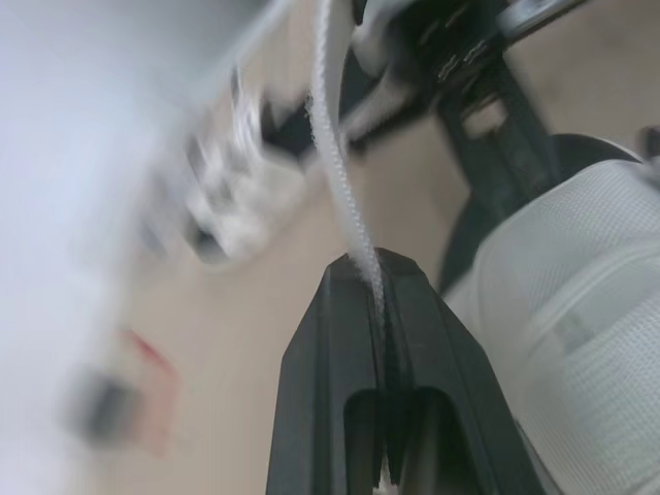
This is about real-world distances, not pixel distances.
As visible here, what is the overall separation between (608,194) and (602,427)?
0.067 meters

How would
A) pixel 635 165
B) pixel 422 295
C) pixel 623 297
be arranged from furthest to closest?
pixel 635 165 > pixel 623 297 > pixel 422 295

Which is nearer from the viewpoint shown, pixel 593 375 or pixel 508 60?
pixel 593 375

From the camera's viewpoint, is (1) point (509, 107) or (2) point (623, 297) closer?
(2) point (623, 297)

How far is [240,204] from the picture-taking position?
320mm

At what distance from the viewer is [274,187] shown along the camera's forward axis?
31.4 cm

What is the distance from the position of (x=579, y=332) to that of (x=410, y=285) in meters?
0.053

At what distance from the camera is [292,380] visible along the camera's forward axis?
2.42 inches

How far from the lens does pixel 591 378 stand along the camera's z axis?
8.9 centimetres

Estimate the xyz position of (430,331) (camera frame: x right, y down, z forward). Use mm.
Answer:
(16, 13, 65)

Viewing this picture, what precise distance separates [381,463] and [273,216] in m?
0.278

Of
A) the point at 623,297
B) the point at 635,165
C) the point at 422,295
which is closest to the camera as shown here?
the point at 422,295

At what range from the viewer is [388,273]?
0.075m

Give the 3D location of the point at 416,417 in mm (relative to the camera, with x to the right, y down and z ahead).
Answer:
(13, 26, 61)

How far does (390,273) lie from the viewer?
75 mm

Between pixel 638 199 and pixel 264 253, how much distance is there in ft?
0.959

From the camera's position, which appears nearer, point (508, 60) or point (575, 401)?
point (575, 401)

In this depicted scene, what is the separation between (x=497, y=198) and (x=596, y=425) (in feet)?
0.282

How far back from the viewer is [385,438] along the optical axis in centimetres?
6.5

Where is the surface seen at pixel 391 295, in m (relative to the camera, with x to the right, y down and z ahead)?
(0.010, 0.008, 0.071)

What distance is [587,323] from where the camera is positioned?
0.096 meters

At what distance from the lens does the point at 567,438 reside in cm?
8.9
